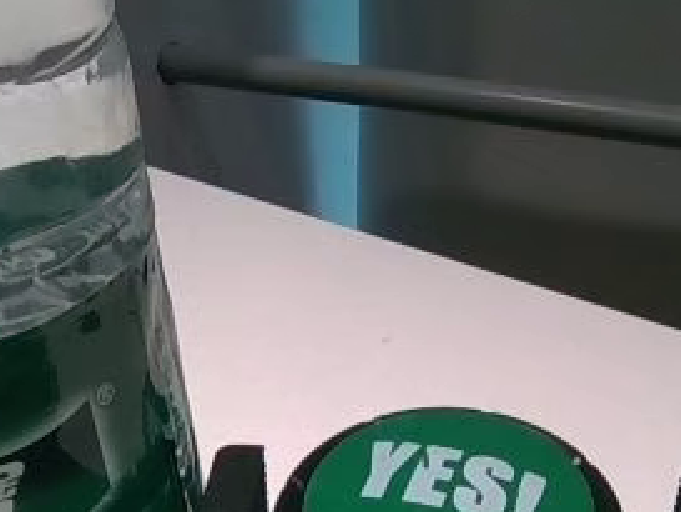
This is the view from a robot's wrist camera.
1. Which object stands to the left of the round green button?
A clear plastic bottle
2. the depth at the round green button located at (452, 508)?
20.1 cm
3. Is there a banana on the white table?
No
4. Give the 3D distance separating the point at (667, 78) and the point at (527, 398).
54.5 cm
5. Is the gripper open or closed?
Open
